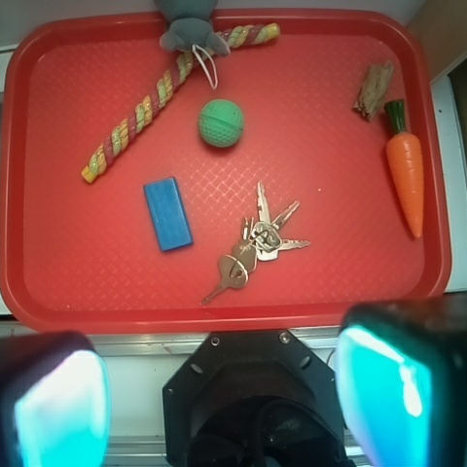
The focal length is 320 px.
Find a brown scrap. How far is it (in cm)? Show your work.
Pixel: (375, 89)
Endpoints: (364, 118), (384, 63)
Size in pixels = √((384 − 364)² + (118 − 63)²) = 59 px
Physical size ≈ 5.9 cm
Distance = focal length × physical size ÷ size in pixels = 320 × 5.9 ÷ 59 = 32.0 cm
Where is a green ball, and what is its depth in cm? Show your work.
Pixel: (220, 123)
Endpoints: (220, 99), (220, 147)
Size in pixels = 147 − 99 = 48 px
Physical size ≈ 4.3 cm
Distance = focal length × physical size ÷ size in pixels = 320 × 4.3 ÷ 48 = 28.7 cm
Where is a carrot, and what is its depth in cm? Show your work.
Pixel: (405, 172)
Endpoints: (393, 100), (420, 236)
Size in pixels = √((420 − 393)² + (236 − 100)²) = 139 px
Physical size ≈ 13.5 cm
Distance = focal length × physical size ÷ size in pixels = 320 × 13.5 ÷ 139 = 31.1 cm
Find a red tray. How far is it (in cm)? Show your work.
Pixel: (56, 283)
Endpoints: (0, 180), (438, 160)
Size in pixels = √((438 − 0)² + (180 − 160)²) = 438 px
Physical size ≈ 42.2 cm
Distance = focal length × physical size ÷ size in pixels = 320 × 42.2 ÷ 438 = 30.8 cm
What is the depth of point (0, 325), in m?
0.31
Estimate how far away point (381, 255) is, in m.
0.31
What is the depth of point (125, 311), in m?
0.30
